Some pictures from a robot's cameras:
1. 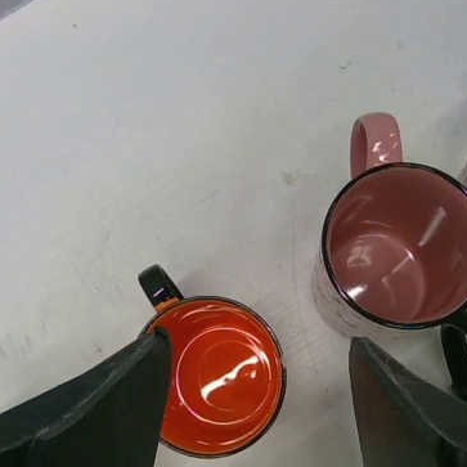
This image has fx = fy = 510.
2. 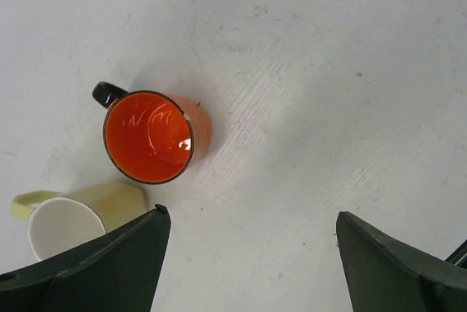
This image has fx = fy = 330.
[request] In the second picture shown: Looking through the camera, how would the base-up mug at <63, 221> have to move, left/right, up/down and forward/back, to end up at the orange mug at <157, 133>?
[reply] right by 2.9 in / up by 3.8 in / forward by 2.5 in
